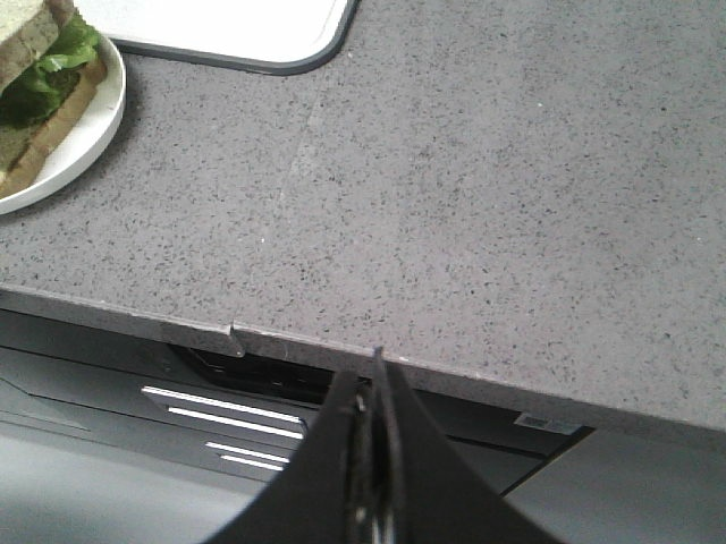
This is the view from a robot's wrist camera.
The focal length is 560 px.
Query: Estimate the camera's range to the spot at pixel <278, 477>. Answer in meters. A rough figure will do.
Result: 0.08 m
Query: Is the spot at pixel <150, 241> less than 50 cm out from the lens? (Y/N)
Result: Y
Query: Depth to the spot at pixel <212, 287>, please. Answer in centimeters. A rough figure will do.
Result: 32 cm
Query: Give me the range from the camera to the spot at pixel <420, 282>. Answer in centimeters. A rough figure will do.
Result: 32 cm
